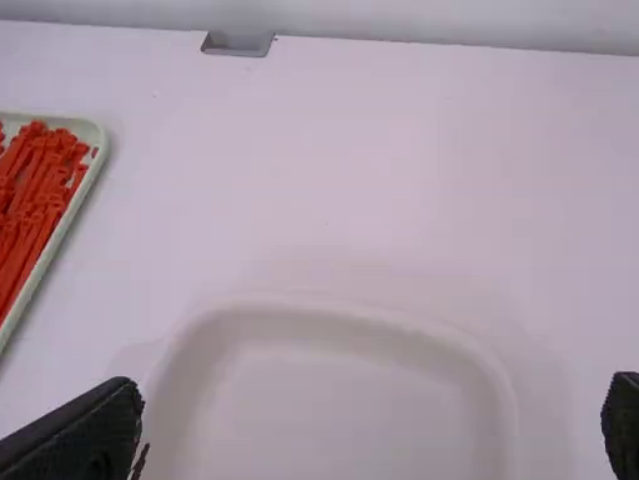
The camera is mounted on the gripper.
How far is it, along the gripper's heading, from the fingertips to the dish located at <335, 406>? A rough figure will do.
13 cm
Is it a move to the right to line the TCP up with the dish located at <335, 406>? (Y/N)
N
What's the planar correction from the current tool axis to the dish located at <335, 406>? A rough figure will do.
2 cm left; 14 cm down
